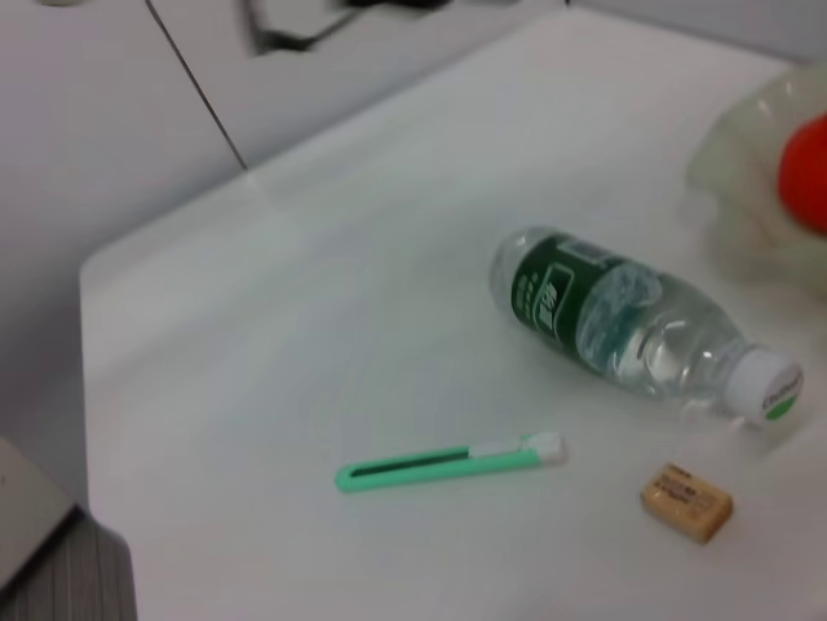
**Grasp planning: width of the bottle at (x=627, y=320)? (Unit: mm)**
60 mm

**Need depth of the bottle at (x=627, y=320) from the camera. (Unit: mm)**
380 mm

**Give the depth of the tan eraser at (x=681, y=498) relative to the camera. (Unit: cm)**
33.7 cm

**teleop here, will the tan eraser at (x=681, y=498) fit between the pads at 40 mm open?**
yes

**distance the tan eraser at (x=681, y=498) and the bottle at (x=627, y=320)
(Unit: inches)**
3.5 in

